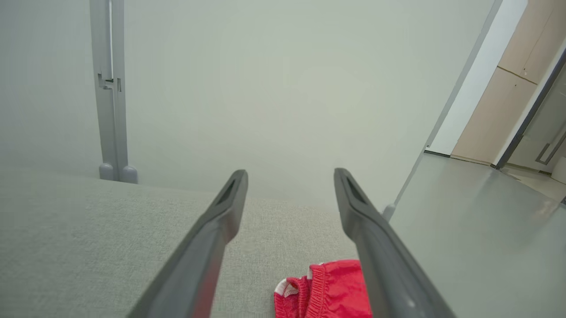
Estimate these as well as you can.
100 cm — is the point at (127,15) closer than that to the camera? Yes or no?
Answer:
yes
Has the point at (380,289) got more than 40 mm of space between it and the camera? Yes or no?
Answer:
yes
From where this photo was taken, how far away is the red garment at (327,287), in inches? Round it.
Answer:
approximately 10 in
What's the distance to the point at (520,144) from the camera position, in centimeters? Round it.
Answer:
approximately 288 cm
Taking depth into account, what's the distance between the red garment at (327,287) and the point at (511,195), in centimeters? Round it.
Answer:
approximately 312 cm
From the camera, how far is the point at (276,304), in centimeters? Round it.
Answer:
approximately 24 cm
